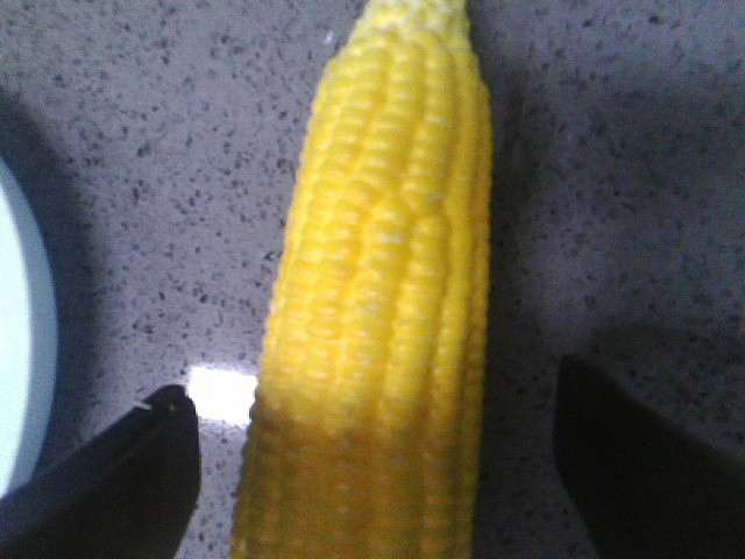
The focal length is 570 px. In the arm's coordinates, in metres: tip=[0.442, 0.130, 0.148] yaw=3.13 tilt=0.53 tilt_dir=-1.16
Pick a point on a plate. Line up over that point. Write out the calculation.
Plate: at (27, 291)
Spot straight below the gripper: (383, 423)
Error right in the image ≈ -0.097 m
Error up in the image ≈ 0.031 m
Image right, in the arm's axes = (cos(yaw), sin(yaw)) = (cos(3.13), sin(3.13)) = (-1.000, 0.012)
Image up, in the arm's axes = (-sin(yaw), cos(yaw)) = (-0.012, -1.000)
Move = error right * image right + error up * image up = -0.097 * (-1.000, 0.012) + 0.031 * (-0.012, -1.000) = (0.097, -0.032) m
Target = tip + move = (0.442, 0.130) + (0.097, -0.032) = (0.539, 0.098) m
Length of the move = sqrt(0.097^2 + (-0.032)^2) = 0.102 m
Lined up to begin with (within 0.02 m)? 0.102 >= 0.02, so no
